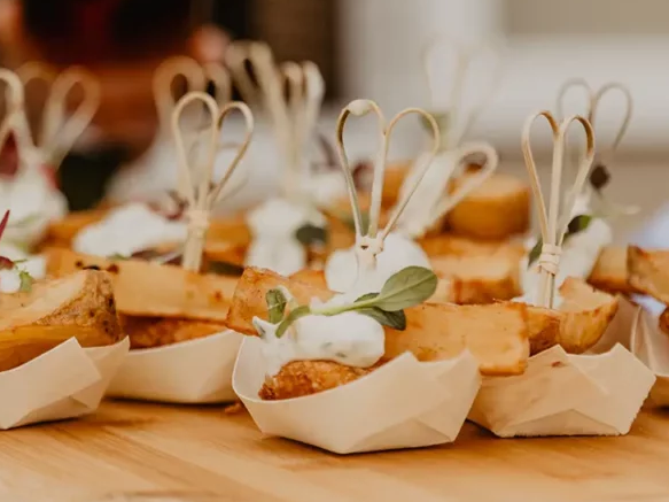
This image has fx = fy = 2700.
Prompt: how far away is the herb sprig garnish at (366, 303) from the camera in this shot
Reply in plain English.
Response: The camera's distance to the herb sprig garnish at (366, 303) comes out to 72.9 centimetres.

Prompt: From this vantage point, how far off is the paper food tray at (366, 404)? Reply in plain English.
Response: The paper food tray at (366, 404) sits 71.3 centimetres from the camera.

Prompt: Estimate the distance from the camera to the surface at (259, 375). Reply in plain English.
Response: By my estimate, the surface at (259, 375) is 75.4 centimetres from the camera.

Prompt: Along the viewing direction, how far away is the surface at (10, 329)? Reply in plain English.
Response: The distance between the lens and the surface at (10, 329) is 76.3 centimetres.

